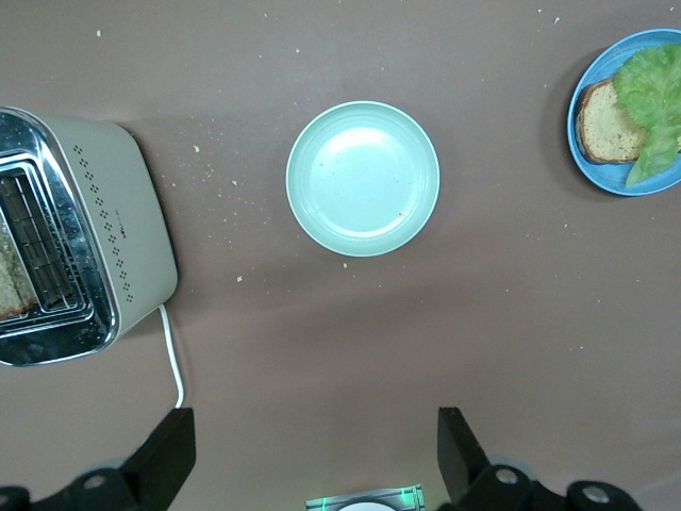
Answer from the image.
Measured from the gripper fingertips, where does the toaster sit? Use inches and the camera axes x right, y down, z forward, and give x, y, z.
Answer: -9.3, -2.4, 9.1
